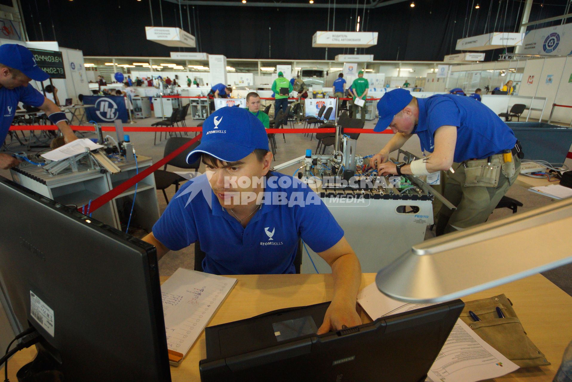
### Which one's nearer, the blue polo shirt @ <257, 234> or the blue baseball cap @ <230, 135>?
The blue baseball cap.

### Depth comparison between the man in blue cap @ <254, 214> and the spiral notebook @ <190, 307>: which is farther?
The man in blue cap.

